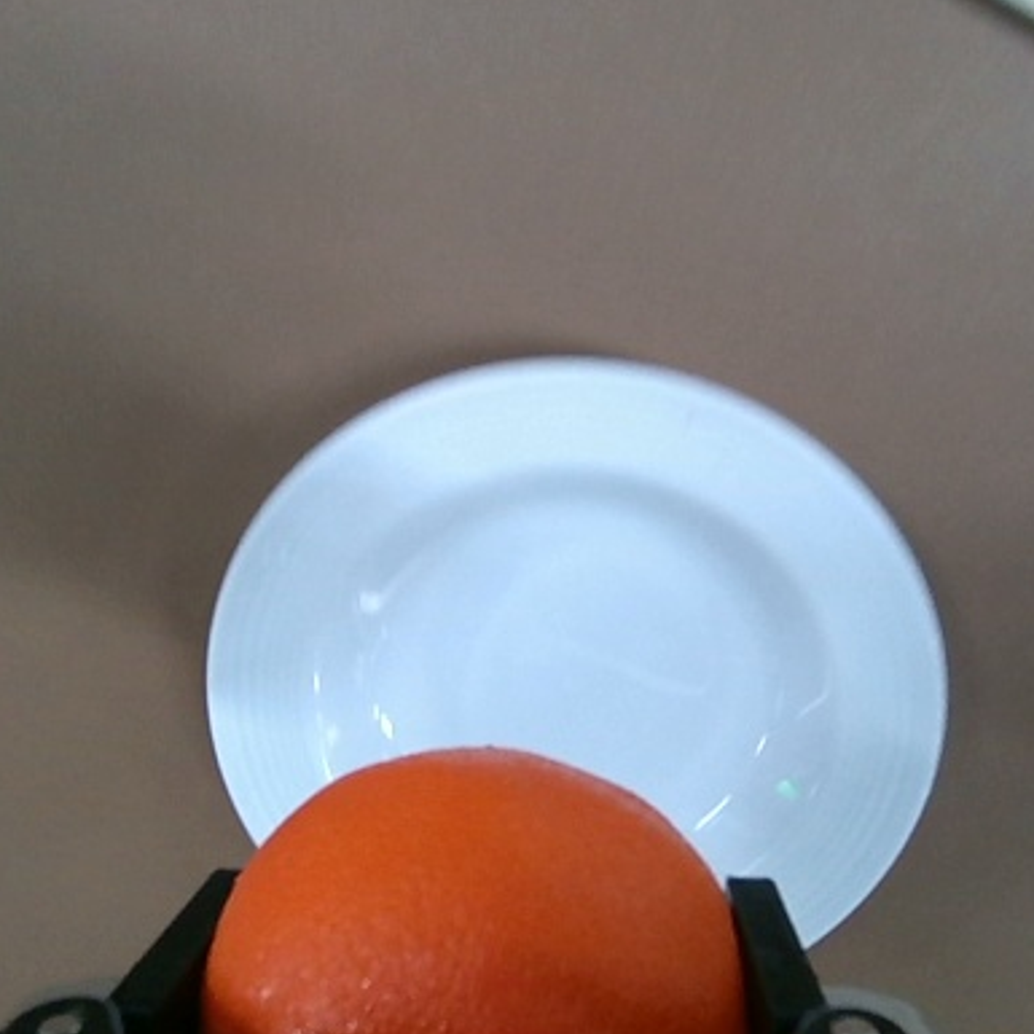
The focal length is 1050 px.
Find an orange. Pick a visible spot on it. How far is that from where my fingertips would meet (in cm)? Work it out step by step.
Where the fingertips would meet: at (493, 953), depth ≈ 16.4 cm
Orange: at (476, 970), depth ≈ 11.5 cm
Forward = object depth - fingertip depth = 11.5 - 16.4 = -4.9 cm
Right of the fingertips ≈ 0.1 cm
Down from the fingertips ≈ -1.7 cm
Total distance = √(forward² + right² + down²) = √((-4.9)² + 0.1² + (-1.7)²) = 5.2 cm
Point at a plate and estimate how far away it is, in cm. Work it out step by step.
Location: (589, 562)
Edges: (235, 561), (942, 695)
Span in the image = √((942 - 235)² + (695 - 561)²) = 720 px
Real span ≈ 21.1 cm
Depth = focal length × real span / span in the image = 1050 × 21.1 / 720 = 30.8 cm
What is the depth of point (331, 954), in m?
0.12
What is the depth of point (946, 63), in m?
0.27
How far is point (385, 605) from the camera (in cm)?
31.6
